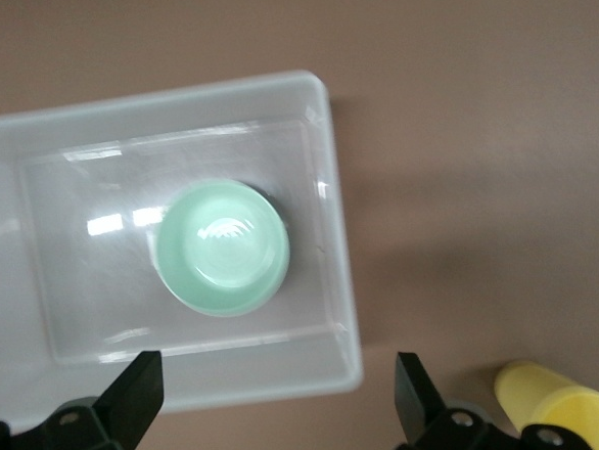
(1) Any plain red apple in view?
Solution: no
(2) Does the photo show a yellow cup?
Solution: yes
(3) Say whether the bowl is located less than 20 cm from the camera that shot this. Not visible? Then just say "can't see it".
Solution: no
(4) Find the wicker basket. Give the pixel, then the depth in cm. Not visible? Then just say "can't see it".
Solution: can't see it
